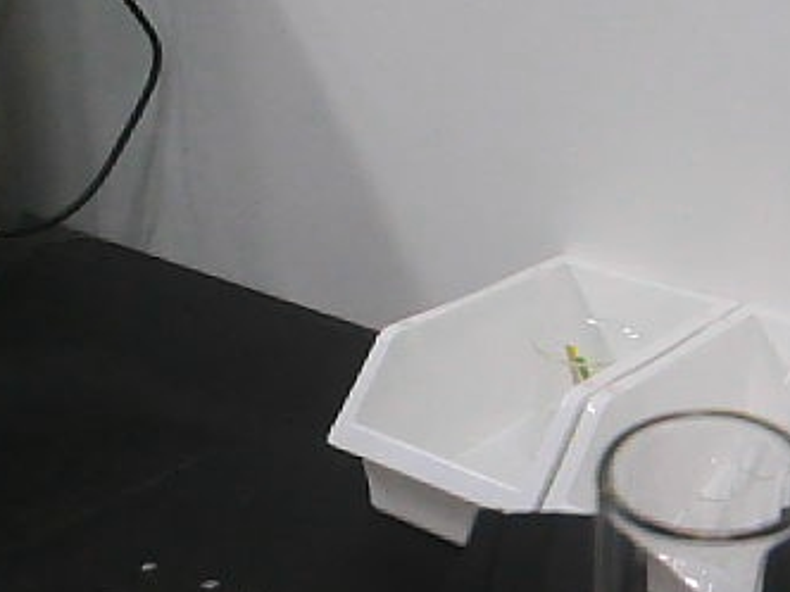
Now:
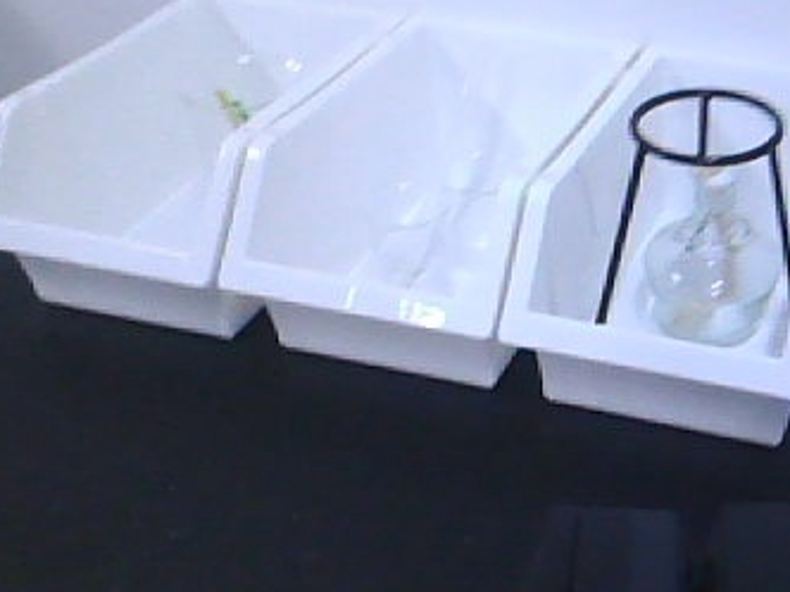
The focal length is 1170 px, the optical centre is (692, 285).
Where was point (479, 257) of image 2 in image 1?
hidden
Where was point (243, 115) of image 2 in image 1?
[584, 371]
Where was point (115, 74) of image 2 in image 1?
[481, 318]
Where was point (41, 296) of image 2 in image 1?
[373, 501]
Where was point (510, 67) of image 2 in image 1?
out of view
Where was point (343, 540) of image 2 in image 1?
out of view
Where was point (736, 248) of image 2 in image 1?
out of view
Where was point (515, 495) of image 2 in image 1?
out of view
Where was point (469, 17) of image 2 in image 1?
out of view
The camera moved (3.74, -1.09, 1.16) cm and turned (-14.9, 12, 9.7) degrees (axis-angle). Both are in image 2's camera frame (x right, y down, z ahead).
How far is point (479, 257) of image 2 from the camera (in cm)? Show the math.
In image 1: hidden, so can't triangulate
Estimated depth: about 73.1 cm
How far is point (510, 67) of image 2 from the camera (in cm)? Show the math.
In image 1: out of view, so can't triangulate
Estimated depth: about 75.3 cm
